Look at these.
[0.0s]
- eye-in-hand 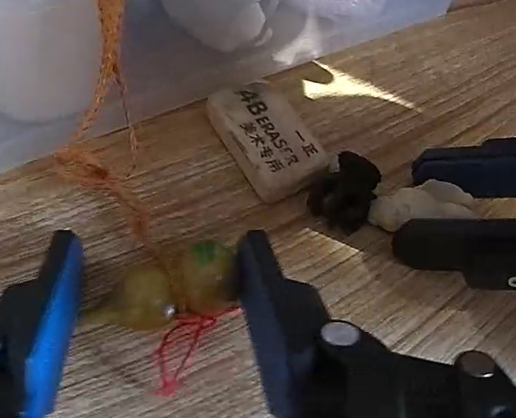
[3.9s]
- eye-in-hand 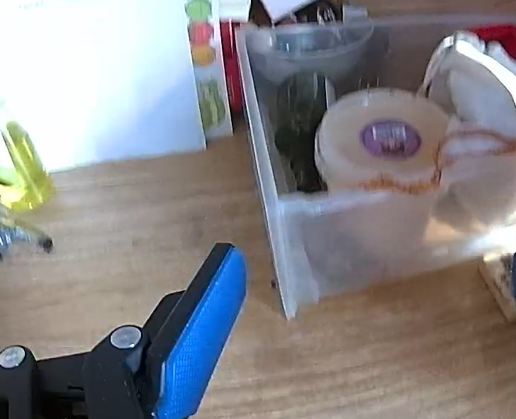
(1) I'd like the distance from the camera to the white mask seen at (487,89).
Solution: The picture puts the white mask seen at (487,89) at a depth of 17.0 centimeters.
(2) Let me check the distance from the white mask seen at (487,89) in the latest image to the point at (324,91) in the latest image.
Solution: The Euclidean distance from the white mask seen at (487,89) in the latest image to the point at (324,91) in the latest image measures 11.6 centimeters.
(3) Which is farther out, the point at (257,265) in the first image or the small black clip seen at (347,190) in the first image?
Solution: Of the two, the point at (257,265) in the first image and the small black clip seen at (347,190) in the first image, the farther is the small black clip seen at (347,190) in the first image.
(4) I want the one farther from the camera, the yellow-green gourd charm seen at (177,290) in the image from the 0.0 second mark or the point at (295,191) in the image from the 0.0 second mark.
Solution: Checking the yellow-green gourd charm seen at (177,290) in the image from the 0.0 second mark against the point at (295,191) in the image from the 0.0 second mark, the farther from the camera turns out to be the point at (295,191) in the image from the 0.0 second mark.
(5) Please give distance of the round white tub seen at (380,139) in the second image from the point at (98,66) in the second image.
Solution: Taking depth into account, the round white tub seen at (380,139) in the second image and the point at (98,66) in the second image are 18.5 centimeters apart.
